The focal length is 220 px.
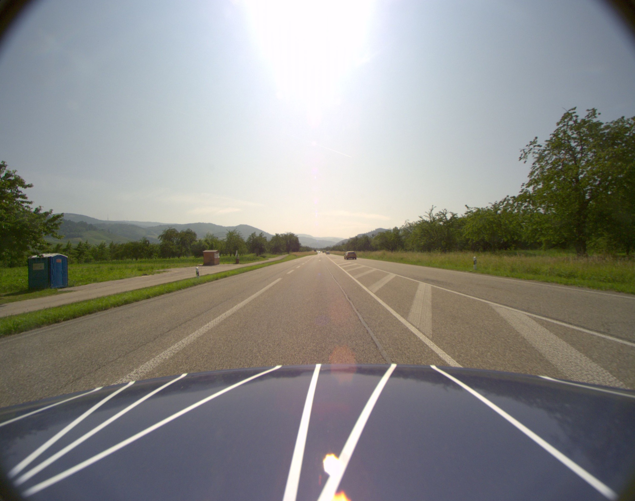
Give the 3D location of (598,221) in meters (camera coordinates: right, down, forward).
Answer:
(18.41, -2.10, 14.66)

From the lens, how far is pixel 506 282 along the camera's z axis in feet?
33.3

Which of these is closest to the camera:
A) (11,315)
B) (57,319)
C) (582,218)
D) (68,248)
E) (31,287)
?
(57,319)

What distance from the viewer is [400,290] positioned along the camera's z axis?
8.93m

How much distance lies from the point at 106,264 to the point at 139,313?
1915 inches

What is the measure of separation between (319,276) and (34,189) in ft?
50.8

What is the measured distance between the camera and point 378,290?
8.89 metres

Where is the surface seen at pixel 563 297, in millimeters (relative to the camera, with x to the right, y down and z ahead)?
(7733, 1406, 7036)

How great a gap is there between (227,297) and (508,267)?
1607 cm

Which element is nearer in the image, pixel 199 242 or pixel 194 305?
pixel 194 305

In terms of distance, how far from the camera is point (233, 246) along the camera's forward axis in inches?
2780

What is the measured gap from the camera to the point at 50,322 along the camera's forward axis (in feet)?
17.8

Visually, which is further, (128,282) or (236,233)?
(236,233)

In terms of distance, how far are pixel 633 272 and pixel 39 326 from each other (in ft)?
63.9

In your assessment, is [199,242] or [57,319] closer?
[57,319]

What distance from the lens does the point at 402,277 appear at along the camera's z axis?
41.3ft

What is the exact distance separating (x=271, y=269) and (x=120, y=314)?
51.5 ft

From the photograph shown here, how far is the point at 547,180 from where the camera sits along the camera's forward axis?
45.9ft

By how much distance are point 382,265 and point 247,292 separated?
15.6 metres

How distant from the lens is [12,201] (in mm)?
10801

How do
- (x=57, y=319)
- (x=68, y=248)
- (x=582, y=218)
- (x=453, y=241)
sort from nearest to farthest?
(x=57, y=319) < (x=582, y=218) < (x=453, y=241) < (x=68, y=248)

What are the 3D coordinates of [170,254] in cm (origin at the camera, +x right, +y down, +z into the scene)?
(-4475, 43, 6737)

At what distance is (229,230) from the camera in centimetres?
7845
